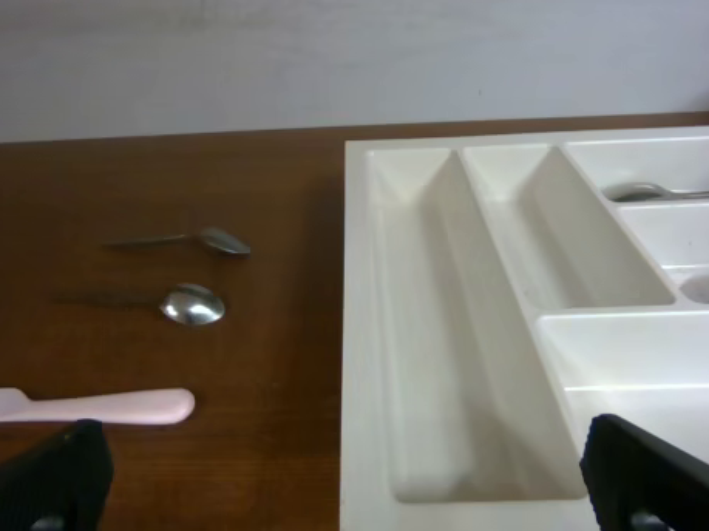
Query: quick q: the point at column 573, row 179 farther from cam than the point at column 637, row 31?
(A) No (B) Yes
Result: (A) No
Query: Is it the point at column 164, row 199 or the point at column 65, row 162 that's closer to the camera?
(A) the point at column 65, row 162 (B) the point at column 164, row 199
Result: (B) the point at column 164, row 199
Query: Compute the depth of the point at column 379, row 406 in camera coordinates.
(A) 21 centimeters (B) 206 centimeters (C) 96 centimeters (D) 44 centimeters
Result: (A) 21 centimeters
Query: Give me the depth of the point at column 335, row 238.
(A) 86 centimeters (B) 18 centimeters (C) 40 centimeters
Result: (C) 40 centimeters
